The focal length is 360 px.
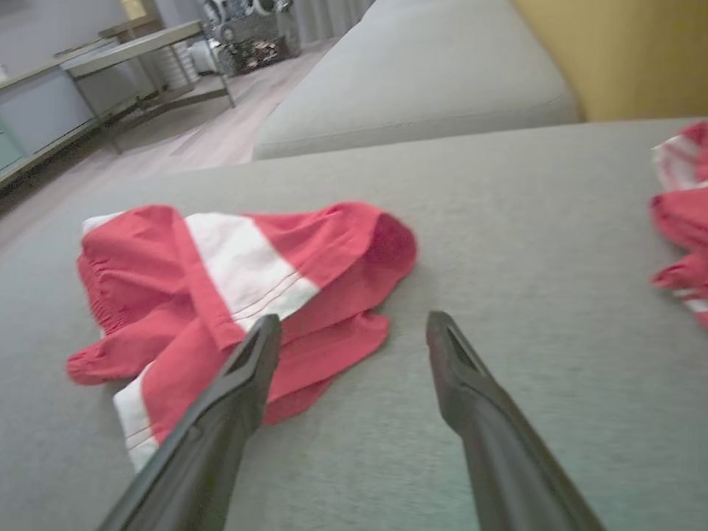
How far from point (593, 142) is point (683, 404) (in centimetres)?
25.7

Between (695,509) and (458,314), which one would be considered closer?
(695,509)

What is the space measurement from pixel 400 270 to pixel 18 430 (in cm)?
28.8

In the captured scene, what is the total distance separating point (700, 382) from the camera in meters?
0.157

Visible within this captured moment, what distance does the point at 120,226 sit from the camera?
26.4 centimetres

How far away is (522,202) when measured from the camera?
10.87 inches

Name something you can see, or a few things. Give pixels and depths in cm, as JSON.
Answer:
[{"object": "garment", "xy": [229, 281], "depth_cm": 19.8}]

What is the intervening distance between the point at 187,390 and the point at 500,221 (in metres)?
0.226

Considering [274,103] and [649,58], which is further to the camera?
[274,103]

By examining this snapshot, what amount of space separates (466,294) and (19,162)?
8.218ft

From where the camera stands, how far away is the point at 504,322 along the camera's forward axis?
20.1 cm

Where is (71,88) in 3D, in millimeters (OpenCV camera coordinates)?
(-1679, -1050, 2157)

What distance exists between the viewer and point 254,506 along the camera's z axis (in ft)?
0.545

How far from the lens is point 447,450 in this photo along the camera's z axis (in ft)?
0.533

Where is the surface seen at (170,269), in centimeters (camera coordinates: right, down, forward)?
(-11.9, 0.2, 23.4)

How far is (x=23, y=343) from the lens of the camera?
0.972ft

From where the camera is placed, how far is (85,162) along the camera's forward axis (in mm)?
2167

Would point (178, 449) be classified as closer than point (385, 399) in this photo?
Yes
